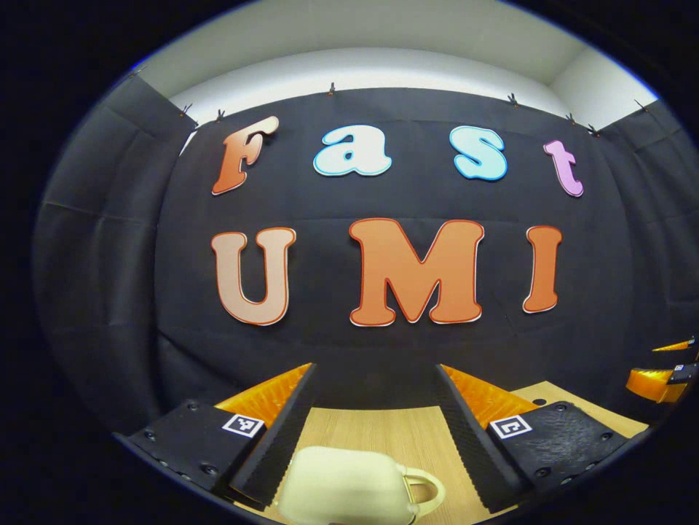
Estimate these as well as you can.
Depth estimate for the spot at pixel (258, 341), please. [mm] Approx. 657 millimetres
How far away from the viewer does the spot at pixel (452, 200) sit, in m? Approx. 0.577 metres
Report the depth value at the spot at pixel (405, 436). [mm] Approx. 504 millimetres
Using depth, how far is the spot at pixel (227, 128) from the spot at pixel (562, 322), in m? Approx. 1.510 metres
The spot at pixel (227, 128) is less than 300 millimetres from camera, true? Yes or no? No
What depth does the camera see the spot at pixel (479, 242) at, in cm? Approx. 56.5 centimetres
